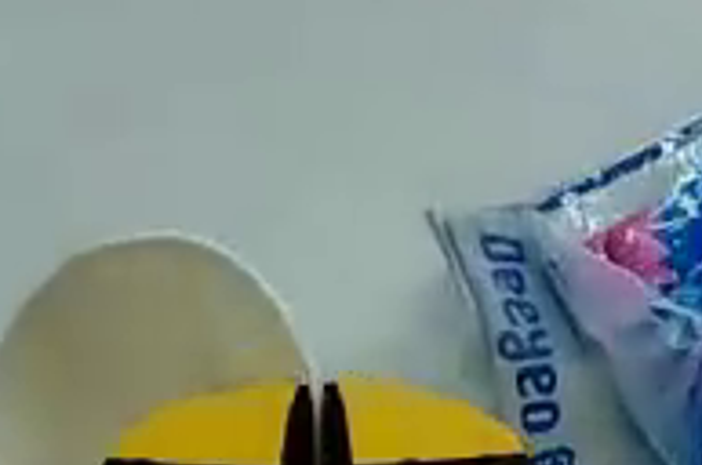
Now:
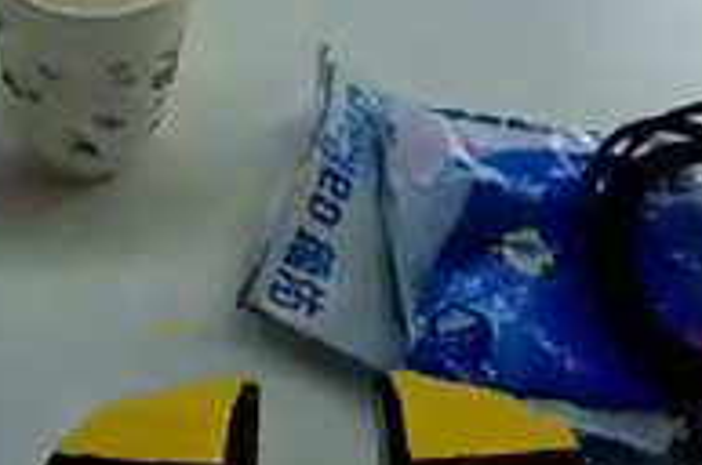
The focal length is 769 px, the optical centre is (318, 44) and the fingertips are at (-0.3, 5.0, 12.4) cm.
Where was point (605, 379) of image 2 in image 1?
out of view
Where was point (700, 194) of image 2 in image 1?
out of view
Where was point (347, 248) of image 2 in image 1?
[581, 437]
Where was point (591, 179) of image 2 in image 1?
out of view
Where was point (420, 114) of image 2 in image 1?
[569, 222]
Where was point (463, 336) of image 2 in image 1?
out of view
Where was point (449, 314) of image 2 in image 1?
out of view
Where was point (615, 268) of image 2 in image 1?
out of view
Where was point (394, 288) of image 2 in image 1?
[651, 452]
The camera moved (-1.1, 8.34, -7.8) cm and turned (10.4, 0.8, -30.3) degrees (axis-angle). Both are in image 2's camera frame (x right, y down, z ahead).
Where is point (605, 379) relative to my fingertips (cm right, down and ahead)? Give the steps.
Match in image 1: out of view, so can't triangulate
Depth ≈ 20.4 cm
Right of the camera ≈ 8.6 cm
Down from the camera ≈ 10.1 cm
From the fingertips = (right, down, depth) - fingertips = (8.6, 10.1, 20.4) - (-0.3, 5.0, 12.4) = (8.9, 5.1, 8.0) cm
Would closing now pinch that exact spot? no
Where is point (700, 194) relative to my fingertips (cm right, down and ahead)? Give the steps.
Match in image 1: out of view, so can't triangulate
Depth ≈ 24.1 cm
Right of the camera ≈ 13.3 cm
Down from the camera ≈ 5.3 cm
From the fingertips = (right, down, depth) - fingertips = (13.3, 5.3, 24.1) - (-0.3, 5.0, 12.4) = (13.6, 0.3, 11.7) cm
Would closing now pinch that exact spot? no
